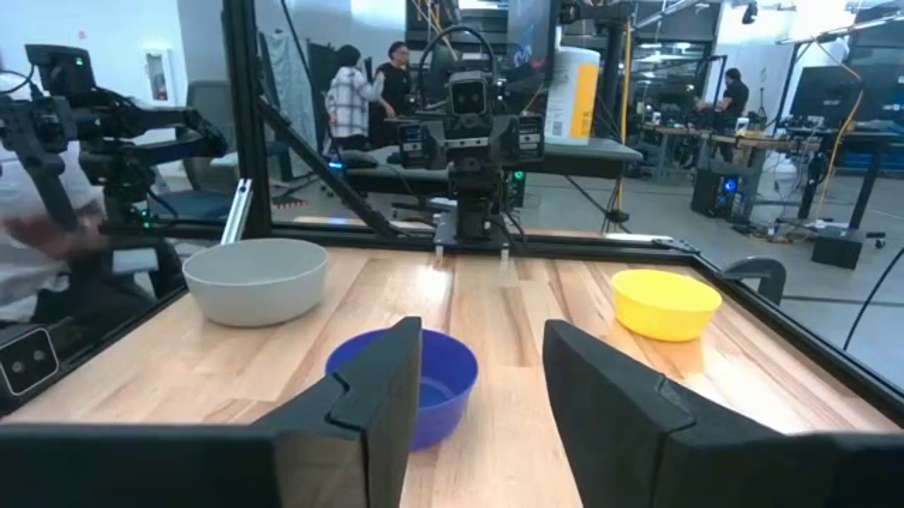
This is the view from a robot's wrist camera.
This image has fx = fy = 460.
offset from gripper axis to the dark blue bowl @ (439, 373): 2 centimetres to the left and 18 centimetres down
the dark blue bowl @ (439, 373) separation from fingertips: 31 centimetres
